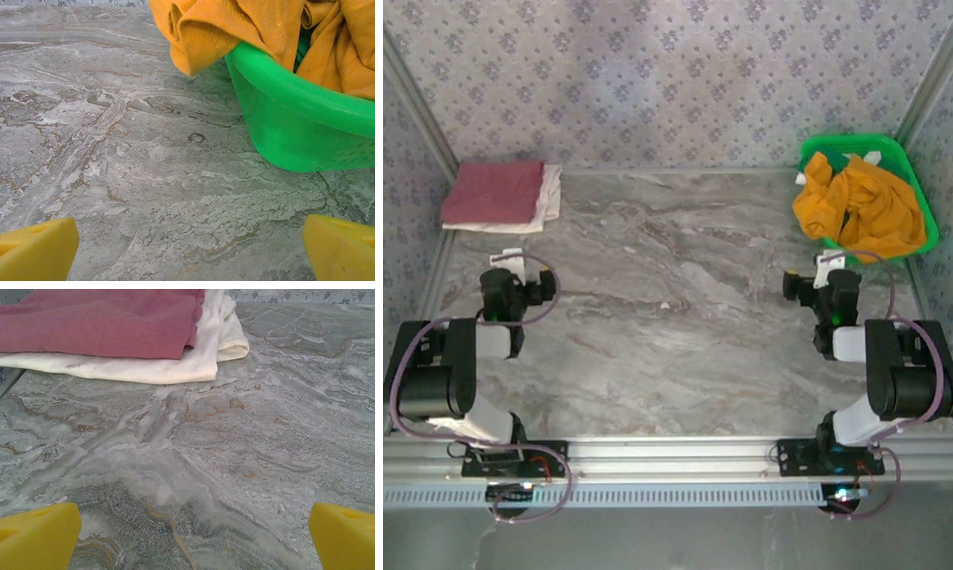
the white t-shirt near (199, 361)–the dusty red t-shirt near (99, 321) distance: 109mm
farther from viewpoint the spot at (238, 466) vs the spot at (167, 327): The spot at (167, 327)
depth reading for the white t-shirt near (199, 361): 225mm
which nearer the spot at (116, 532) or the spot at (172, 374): The spot at (116, 532)
